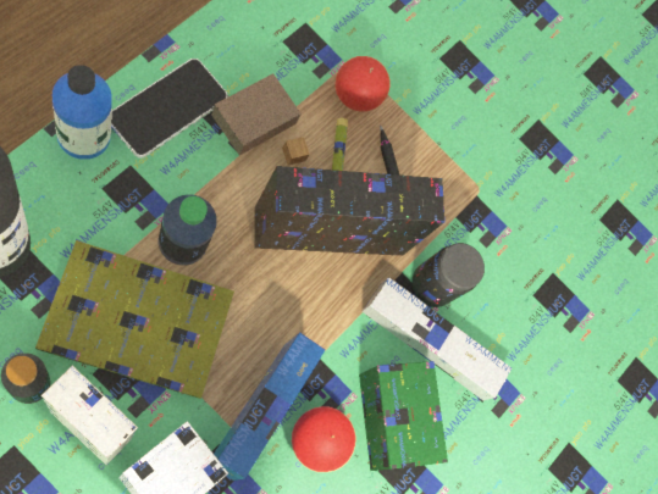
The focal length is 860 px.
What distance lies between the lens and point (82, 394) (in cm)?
84.0

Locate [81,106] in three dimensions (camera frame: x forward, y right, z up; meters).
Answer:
(0.972, -0.281, 0.159)

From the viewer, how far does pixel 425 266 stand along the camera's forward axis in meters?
1.109

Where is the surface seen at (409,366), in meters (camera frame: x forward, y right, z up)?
(1.039, 0.098, -0.145)

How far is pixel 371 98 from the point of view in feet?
3.794

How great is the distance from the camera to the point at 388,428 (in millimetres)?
1011

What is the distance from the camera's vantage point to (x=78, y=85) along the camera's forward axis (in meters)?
0.947

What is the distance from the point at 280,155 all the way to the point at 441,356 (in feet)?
1.125

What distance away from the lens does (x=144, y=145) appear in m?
1.108

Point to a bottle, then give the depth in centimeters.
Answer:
(187, 229), 98.5 centimeters

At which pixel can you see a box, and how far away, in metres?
(267,406), 0.969 metres

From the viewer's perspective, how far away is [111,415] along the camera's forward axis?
84.2 centimetres

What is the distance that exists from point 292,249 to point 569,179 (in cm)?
43.8

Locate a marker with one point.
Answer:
(339, 144)

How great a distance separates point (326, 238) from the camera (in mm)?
1078

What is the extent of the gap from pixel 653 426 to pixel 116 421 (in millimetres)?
749

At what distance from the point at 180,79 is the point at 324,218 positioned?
0.306 m
